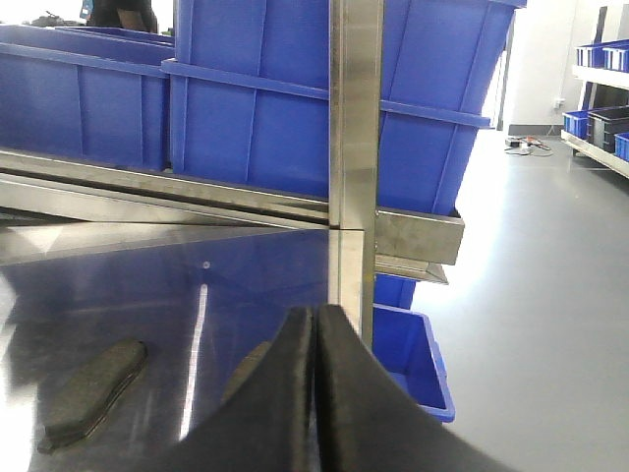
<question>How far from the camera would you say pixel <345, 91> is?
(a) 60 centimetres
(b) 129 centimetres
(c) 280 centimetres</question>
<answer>a</answer>
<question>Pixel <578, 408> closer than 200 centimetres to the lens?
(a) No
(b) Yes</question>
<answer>b</answer>
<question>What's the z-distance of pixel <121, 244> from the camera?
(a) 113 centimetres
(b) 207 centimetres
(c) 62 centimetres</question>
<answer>c</answer>
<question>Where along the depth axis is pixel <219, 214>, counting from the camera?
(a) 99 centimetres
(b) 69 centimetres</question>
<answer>b</answer>
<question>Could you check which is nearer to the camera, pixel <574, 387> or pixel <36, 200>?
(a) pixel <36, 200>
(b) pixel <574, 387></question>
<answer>a</answer>
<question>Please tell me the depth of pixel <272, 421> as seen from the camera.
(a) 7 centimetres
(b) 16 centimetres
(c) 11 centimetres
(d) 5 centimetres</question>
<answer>a</answer>
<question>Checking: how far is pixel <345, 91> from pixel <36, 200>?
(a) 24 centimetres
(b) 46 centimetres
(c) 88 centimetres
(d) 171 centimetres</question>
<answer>b</answer>
